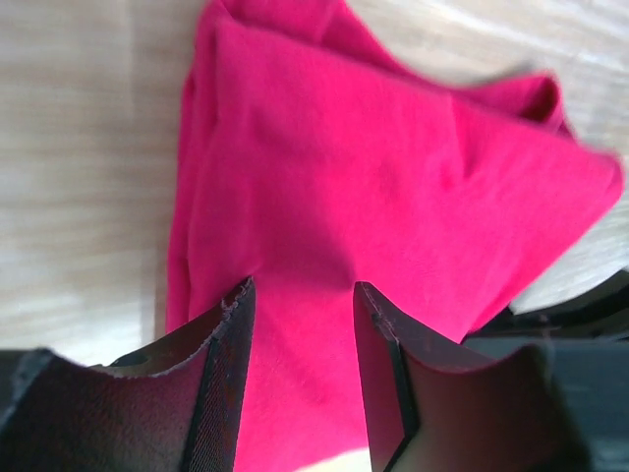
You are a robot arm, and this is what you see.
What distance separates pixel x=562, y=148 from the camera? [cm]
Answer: 20.0 centimeters.
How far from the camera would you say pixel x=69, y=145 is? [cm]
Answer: 10.7 centimeters.
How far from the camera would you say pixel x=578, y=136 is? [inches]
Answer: 10.4 inches.
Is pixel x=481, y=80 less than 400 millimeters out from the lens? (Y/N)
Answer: Y.
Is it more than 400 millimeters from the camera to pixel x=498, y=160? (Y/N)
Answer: N.
